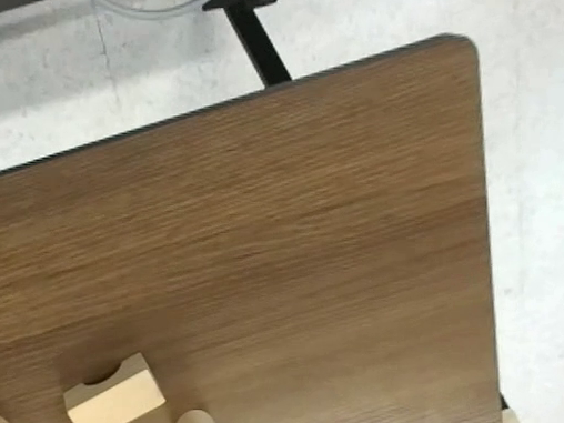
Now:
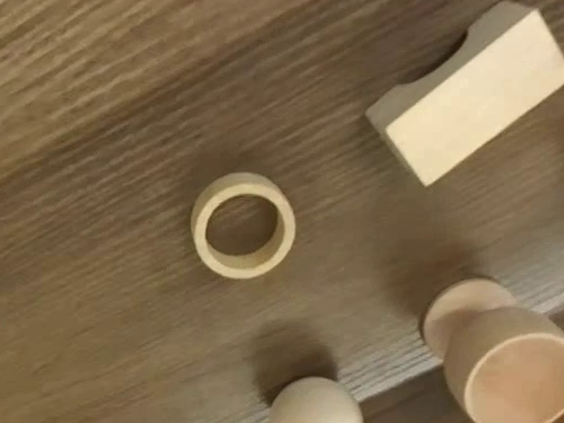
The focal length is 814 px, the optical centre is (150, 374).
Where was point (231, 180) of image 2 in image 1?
out of view
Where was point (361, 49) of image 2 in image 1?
[64, 362]
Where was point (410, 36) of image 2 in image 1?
[91, 360]
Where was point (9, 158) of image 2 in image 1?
out of view
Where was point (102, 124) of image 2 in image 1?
out of view
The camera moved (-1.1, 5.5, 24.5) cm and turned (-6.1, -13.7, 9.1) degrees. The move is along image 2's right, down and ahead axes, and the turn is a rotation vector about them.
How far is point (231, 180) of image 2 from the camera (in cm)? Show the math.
Match in image 1: out of view, so can't triangulate
Estimated depth ≈ 32.3 cm
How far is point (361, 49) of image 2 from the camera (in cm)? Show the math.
Match in image 1: (64, 362)
Lens distortion: small
With the camera's turn undone = (64, 362) rotated by (6.1, 13.7, -9.1) degrees = (251, 273)
Disparity in y = 273 − 49 = 224 px
Pixels from centre = 273 − 374 = -101 px
Depth = (focal length × move down − pixels from centre × move ahead) / disparity = (814 × 5.5 − (-101) × 24.5) / 224 = (4477 − (-2474.5)) / 224 = 6951.5 / 224 = 31.0 cm
